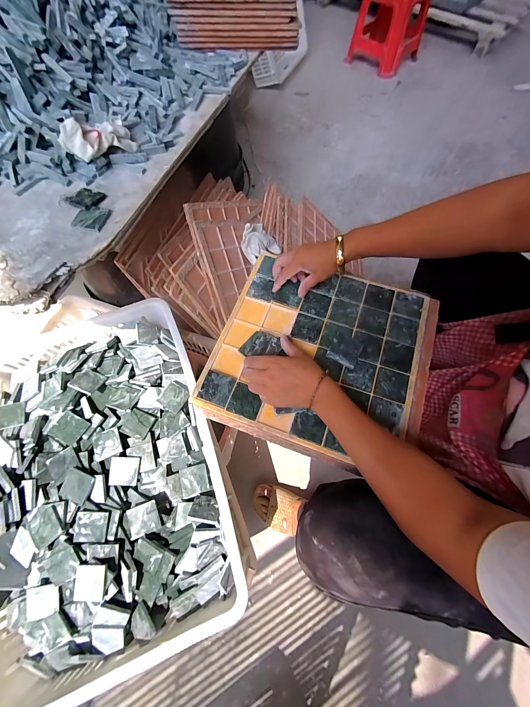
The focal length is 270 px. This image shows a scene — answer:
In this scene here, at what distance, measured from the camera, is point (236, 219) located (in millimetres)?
652

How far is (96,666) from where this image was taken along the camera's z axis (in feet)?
1.299

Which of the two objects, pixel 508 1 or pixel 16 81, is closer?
pixel 16 81

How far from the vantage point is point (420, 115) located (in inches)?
49.55

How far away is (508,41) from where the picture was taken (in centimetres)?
148.4

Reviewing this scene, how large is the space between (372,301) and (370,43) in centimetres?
182.1

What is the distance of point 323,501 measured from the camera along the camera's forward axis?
33.4cm

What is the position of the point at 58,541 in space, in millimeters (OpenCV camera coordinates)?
(-325, 296, 432)

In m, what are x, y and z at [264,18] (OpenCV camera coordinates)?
(-0.001, -0.747, 0.609)

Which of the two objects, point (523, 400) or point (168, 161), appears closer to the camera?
point (523, 400)

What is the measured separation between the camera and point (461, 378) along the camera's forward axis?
465 mm

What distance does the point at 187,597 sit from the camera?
408 mm

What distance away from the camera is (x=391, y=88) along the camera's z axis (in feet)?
4.464

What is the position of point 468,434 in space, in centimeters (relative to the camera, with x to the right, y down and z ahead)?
(29.3, 11.6, 39.4)

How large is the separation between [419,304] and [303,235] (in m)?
0.390

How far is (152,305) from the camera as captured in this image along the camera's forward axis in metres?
0.596

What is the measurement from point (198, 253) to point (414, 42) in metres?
1.810

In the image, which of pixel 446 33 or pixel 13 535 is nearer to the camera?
pixel 13 535

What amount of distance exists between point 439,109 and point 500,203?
1.483 m

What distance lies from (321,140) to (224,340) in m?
1.235

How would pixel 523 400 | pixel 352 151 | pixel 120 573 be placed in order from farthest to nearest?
pixel 352 151
pixel 120 573
pixel 523 400

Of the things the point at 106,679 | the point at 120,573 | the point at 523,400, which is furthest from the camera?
the point at 120,573

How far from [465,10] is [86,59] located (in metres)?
2.126
